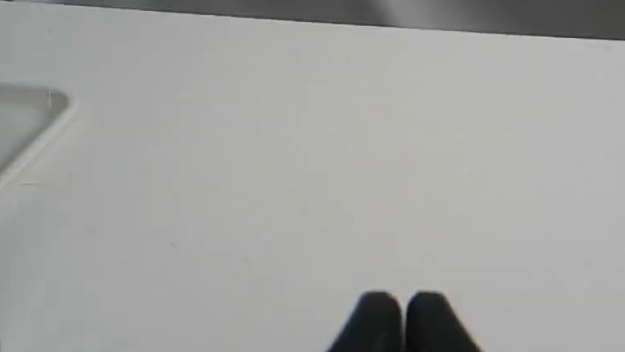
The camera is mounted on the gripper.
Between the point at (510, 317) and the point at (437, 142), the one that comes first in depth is the point at (510, 317).
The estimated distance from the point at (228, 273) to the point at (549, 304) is 160 millimeters.
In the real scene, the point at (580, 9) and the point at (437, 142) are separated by 520 millimeters, point to point.
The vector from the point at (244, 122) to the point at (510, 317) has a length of 236 millimeters.
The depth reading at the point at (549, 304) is 361 millimeters.
